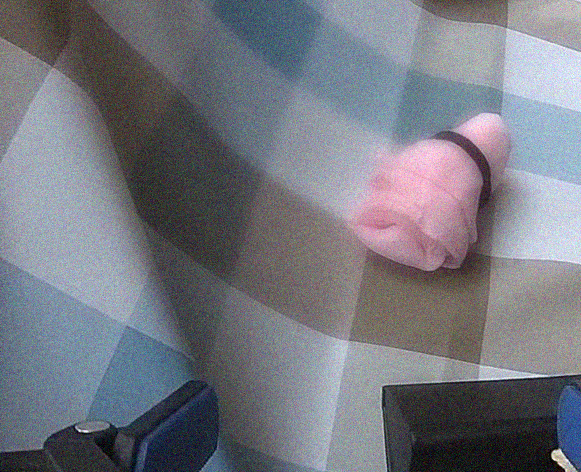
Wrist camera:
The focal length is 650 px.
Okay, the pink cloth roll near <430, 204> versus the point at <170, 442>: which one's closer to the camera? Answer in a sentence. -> Out of the pink cloth roll near <430, 204> and the point at <170, 442>, closest to the camera is the point at <170, 442>.
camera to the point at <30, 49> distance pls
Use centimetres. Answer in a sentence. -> Seen from the camera, the point at <30, 49> lies at a depth of 20.1 cm.
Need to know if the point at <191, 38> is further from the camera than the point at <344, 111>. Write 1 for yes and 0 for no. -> 0
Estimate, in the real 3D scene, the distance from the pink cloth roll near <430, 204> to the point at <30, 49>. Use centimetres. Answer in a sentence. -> The Euclidean distance from the pink cloth roll near <430, 204> to the point at <30, 49> measures 17.9 cm.
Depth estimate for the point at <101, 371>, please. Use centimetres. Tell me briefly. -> The depth of the point at <101, 371> is 20.7 cm.
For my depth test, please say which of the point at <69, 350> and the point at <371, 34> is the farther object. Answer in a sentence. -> As for the point at <69, 350> and the point at <371, 34>, the farther away is the point at <371, 34>.
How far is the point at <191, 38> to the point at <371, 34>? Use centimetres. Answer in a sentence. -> The segment joining the point at <191, 38> and the point at <371, 34> has a length of 14.0 cm.
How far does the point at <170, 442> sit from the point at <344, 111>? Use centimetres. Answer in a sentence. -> In the real scene, the point at <344, 111> and the point at <170, 442> are separated by 26.9 cm, point to point.
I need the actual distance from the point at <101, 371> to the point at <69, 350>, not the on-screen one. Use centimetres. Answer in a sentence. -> Taking depth into account, the point at <101, 371> and the point at <69, 350> are 1.2 cm apart.
